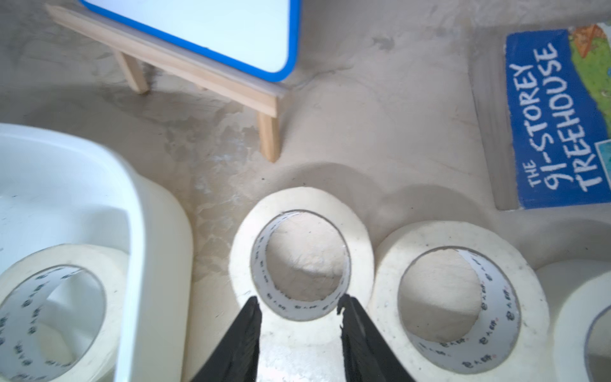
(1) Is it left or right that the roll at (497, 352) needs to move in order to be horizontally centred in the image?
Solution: Left
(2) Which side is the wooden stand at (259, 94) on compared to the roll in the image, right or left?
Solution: Left
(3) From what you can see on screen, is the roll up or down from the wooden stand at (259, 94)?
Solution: Down
